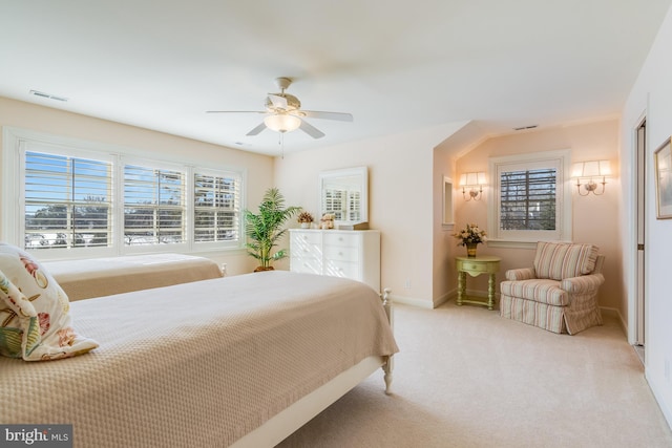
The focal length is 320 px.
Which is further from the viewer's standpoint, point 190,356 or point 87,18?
point 87,18

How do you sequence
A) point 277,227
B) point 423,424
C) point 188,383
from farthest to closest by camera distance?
point 277,227
point 423,424
point 188,383

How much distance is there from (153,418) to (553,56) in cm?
340

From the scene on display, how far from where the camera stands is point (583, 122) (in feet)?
13.6

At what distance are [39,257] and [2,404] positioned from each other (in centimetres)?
377

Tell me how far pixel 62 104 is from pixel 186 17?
2.63 metres

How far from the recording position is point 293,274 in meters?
2.52

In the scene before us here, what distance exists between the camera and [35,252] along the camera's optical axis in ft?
11.8

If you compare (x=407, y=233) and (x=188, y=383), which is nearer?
(x=188, y=383)

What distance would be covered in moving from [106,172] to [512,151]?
5.74m

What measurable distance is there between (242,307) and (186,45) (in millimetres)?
2031

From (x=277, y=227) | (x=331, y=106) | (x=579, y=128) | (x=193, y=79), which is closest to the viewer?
(x=193, y=79)

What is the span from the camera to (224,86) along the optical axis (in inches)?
121

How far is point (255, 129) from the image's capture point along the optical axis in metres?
3.16

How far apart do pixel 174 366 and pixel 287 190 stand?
203 inches

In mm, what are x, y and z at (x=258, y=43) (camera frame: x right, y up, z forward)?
(-573, 1341, 2350)

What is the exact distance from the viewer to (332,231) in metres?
4.92

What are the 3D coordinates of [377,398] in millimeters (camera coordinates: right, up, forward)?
(292, -1228, 2229)

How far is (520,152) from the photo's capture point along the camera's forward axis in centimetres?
470

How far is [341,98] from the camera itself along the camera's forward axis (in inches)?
132

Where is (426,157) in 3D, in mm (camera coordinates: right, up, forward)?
(1277, 930, 4449)

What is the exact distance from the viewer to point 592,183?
4148 millimetres

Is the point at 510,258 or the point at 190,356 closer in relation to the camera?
the point at 190,356
